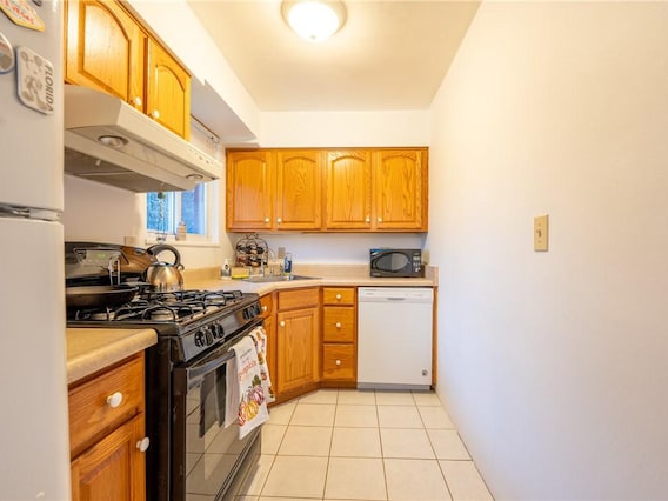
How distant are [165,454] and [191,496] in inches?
7.1

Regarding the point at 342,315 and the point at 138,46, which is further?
the point at 342,315

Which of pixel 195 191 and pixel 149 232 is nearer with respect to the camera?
pixel 149 232

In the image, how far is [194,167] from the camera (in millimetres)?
1351

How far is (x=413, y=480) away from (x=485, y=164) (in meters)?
1.59

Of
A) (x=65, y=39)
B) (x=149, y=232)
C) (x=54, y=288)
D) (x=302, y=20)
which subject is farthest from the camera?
(x=149, y=232)

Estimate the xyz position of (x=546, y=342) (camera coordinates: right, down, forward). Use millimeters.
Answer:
(684, 296, 954)

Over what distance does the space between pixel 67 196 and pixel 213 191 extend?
4.82ft

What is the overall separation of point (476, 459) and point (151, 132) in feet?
6.72

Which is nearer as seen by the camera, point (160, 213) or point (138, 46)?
point (138, 46)

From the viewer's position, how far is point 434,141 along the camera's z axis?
100 inches

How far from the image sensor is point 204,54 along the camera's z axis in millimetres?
1780

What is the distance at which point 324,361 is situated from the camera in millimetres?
2474

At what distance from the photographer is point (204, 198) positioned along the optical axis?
268 centimetres

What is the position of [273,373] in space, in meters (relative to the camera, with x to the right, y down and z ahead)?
(-0.41, 0.85, 2.14)

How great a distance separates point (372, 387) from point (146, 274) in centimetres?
184

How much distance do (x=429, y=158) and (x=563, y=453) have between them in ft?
7.67

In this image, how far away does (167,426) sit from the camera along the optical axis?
889mm

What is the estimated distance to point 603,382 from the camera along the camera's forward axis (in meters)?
0.72

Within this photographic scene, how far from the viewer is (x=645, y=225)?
61 cm

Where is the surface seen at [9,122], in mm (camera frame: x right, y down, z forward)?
(-451, -178, 446)

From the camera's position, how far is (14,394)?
44cm

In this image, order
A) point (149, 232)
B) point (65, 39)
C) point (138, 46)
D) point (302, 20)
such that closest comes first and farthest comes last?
point (65, 39) < point (138, 46) < point (302, 20) < point (149, 232)
